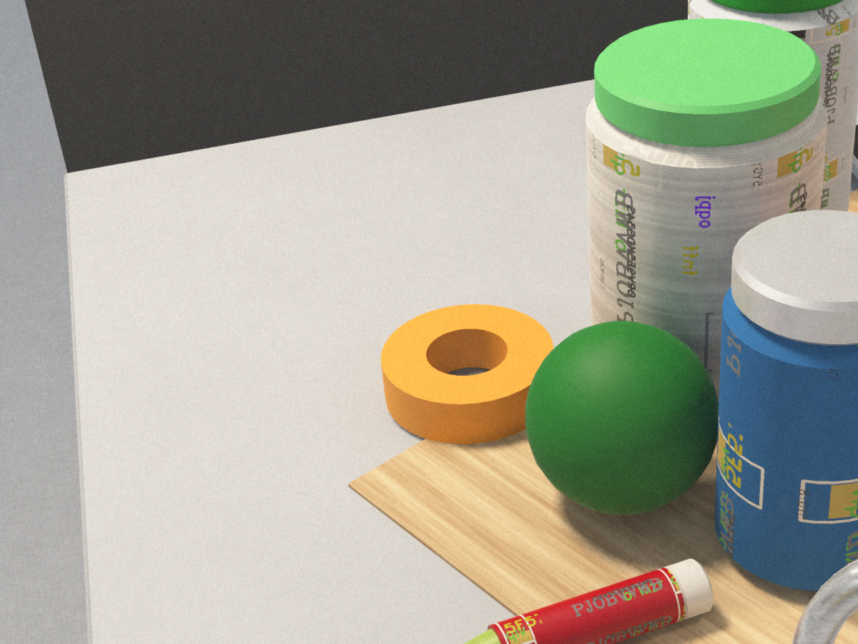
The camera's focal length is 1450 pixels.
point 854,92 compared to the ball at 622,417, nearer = The ball at 622,417.
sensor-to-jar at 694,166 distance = 479mm.
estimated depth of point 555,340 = 606mm.
